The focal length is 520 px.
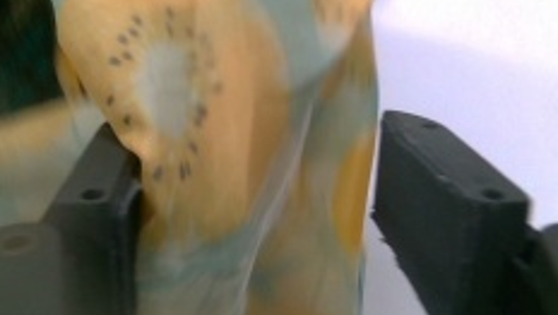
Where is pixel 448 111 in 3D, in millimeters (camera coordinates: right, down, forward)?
(93, -26, 300)

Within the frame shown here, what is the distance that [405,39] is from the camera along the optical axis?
1.151 feet

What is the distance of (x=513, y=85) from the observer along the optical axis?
0.314 m

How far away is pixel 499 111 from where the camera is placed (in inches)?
11.76

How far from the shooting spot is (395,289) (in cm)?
22.8

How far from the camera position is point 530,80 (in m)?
0.317

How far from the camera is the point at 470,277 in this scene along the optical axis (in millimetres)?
76

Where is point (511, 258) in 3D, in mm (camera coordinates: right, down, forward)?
(31, 13, 75)

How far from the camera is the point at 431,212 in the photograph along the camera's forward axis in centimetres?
8.2

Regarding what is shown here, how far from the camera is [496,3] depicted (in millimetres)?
376

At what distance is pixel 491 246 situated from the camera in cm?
7.4

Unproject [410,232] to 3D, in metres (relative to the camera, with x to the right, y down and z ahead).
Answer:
(0.021, 0.012, 0.089)
